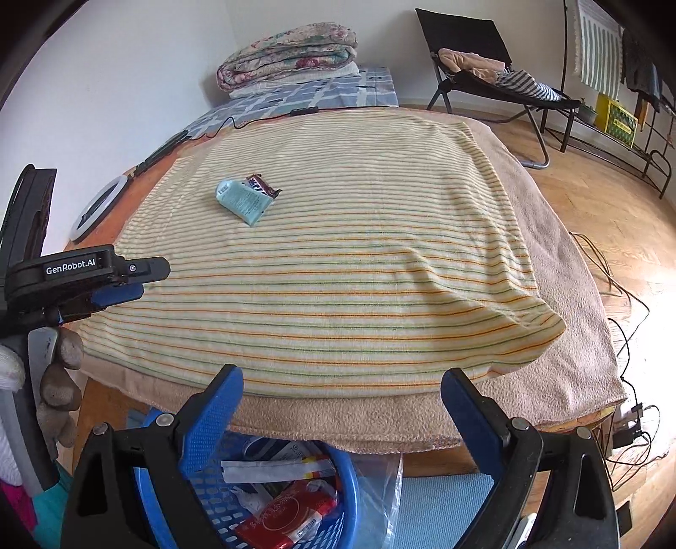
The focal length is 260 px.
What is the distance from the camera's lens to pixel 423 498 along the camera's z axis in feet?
1.06

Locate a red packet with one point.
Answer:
[287,517]

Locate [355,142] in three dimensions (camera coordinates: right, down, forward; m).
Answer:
(0.022, -0.222, 0.337)

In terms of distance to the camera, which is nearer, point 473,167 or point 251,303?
point 251,303

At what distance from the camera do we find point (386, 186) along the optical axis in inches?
10.63

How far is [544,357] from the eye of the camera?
0.15m

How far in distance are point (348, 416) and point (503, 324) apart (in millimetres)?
118

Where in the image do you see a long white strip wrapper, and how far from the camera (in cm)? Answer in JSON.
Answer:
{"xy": [279, 469], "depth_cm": 33.6}

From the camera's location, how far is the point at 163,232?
0.29m

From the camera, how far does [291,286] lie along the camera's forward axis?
8.17 inches

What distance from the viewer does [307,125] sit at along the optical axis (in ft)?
1.30

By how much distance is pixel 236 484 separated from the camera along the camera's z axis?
0.32m

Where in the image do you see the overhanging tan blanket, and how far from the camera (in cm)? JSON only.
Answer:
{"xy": [562, 296], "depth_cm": 17.3}

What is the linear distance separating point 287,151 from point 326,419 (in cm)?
36.0

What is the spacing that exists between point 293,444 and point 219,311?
0.976 ft

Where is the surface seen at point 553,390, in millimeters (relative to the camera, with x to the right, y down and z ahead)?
(161, 73, 137)

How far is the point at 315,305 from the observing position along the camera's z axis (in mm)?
196

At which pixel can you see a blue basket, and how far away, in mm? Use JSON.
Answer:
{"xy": [351, 477], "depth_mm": 169}

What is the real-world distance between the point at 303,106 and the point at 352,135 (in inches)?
17.36

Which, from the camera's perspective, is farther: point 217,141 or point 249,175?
point 217,141
